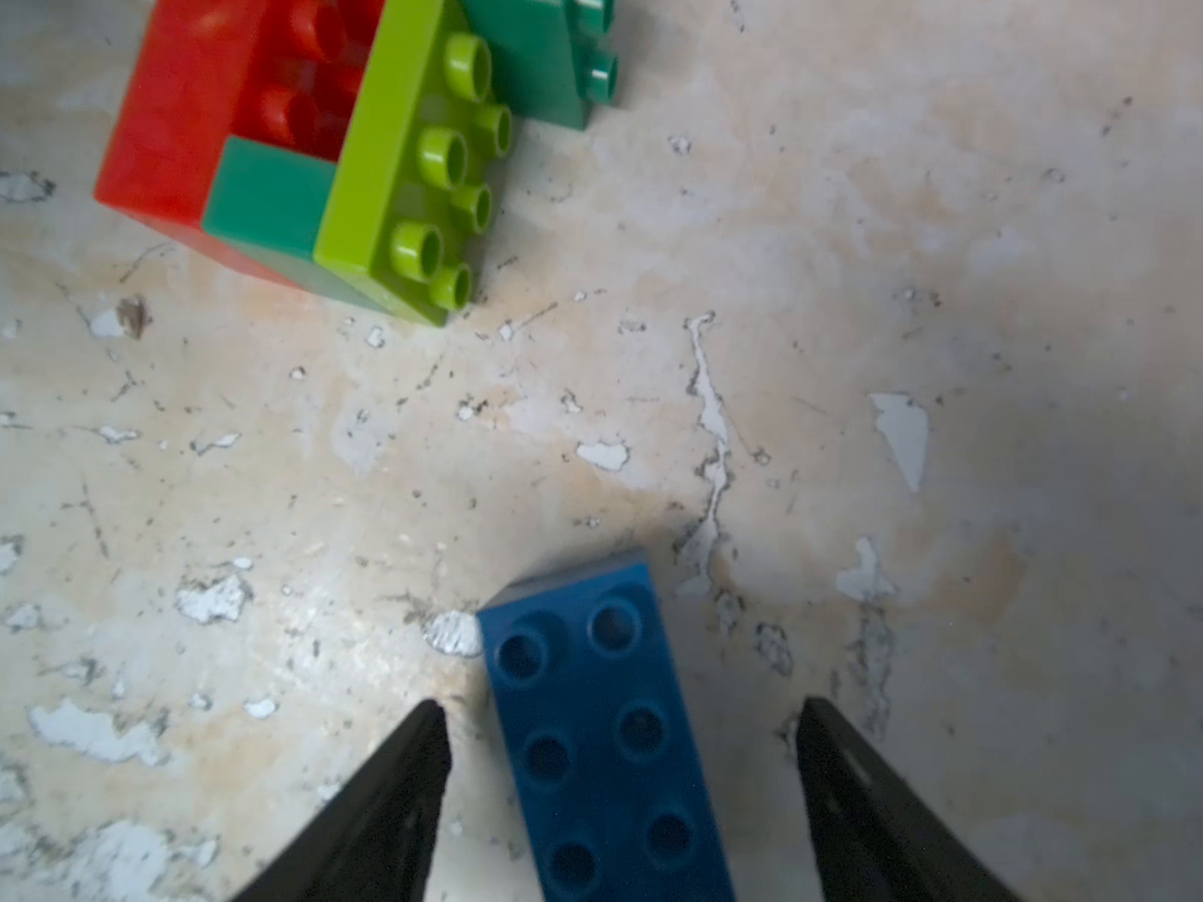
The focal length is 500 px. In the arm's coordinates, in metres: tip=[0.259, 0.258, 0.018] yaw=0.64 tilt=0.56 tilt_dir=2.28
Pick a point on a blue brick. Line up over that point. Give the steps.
Blue brick: pixel (577, 649)
Where the gripper would land: (610, 726)
Offset right in the image ~ -0.005 m
Offset up in the image ~ 0.016 m
Image right, in the arm's axes = (cos(yaw), sin(yaw)) = (cos(0.64), sin(0.64)) = (0.802, 0.597)
Image up, in the arm's axes = (-sin(yaw), cos(yaw)) = (-0.597, 0.802)
Move = offset right * image right + offset up * image up = -0.005 * (0.802, 0.597) + 0.016 * (-0.597, 0.802) = (-0.014, 0.010) m
Goal = tip + move = (0.259, 0.258) + (-0.014, 0.010) = (0.245, 0.268) m
Length of the move = sqrt((-0.014)**2 + 0.010**2) = 0.017 m
Lined up already (within 0.02 m)? 0.017 < 0.02, so yes
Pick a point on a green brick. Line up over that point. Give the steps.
Green brick: pixel (412, 198)
Where the gripper would land: (610, 726)
Offset right in the image ~ -0.034 m
Offset up in the image ~ 0.088 m
Image right, in the arm's axes = (cos(yaw), sin(yaw)) = (cos(0.64), sin(0.64)) = (0.802, 0.597)
Image up, in the arm's axes = (-sin(yaw), cos(yaw)) = (-0.597, 0.802)
Move = offset right * image right + offset up * image up = -0.034 * (0.802, 0.597) + 0.088 * (-0.597, 0.802) = (-0.080, 0.050) m
Goal = tip + move = (0.259, 0.258) + (-0.080, 0.050) = (0.179, 0.308) m
Length of the move = sqrt((-0.080)**2 + 0.050**2) = 0.094 m
Lined up already (within 0.02 m)? 0.094 >= 0.02, so no
